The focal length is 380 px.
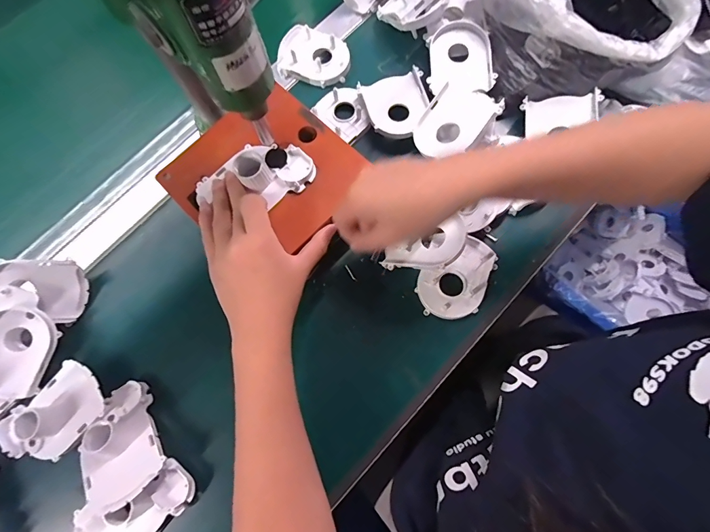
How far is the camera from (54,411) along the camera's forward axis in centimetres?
35.4

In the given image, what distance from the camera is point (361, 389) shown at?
1.180 feet

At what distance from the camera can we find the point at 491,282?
38.1cm

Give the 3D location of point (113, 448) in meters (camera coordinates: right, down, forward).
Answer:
(-0.206, 0.155, 0.323)

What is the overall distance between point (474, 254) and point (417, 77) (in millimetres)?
206

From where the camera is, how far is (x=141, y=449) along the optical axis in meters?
0.329

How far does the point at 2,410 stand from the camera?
36.0 centimetres

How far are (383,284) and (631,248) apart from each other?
664 mm

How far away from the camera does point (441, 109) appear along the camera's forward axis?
0.389m

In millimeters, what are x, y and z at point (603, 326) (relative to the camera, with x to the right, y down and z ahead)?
(338, 82, 514)

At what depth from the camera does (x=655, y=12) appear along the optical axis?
386mm

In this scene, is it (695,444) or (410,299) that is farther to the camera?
(410,299)

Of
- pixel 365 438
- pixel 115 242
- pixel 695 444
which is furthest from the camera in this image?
pixel 115 242

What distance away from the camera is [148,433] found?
0.340 metres

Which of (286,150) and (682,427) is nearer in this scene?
(682,427)

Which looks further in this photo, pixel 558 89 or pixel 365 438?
pixel 558 89

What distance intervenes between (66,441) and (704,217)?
55.7 cm

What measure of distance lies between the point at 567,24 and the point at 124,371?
54.5 cm

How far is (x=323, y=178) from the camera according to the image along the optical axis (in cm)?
34.2

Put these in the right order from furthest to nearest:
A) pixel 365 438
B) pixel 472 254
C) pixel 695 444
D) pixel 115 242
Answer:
pixel 115 242, pixel 472 254, pixel 365 438, pixel 695 444

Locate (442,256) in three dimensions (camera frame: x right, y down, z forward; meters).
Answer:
(0.082, -0.009, 0.355)

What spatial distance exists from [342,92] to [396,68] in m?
0.074

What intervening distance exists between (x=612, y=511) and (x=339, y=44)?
488mm
